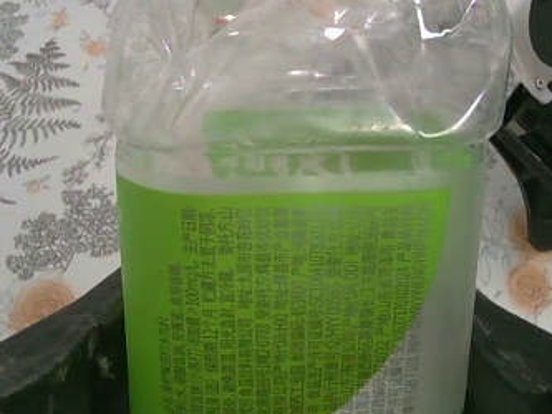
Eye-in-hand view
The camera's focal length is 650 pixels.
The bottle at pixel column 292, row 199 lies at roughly 77mm from the camera.
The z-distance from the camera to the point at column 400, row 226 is 79mm.
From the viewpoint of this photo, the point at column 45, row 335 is 96mm away.
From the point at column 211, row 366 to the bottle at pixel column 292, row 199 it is 24mm.
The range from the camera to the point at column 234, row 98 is 76mm.
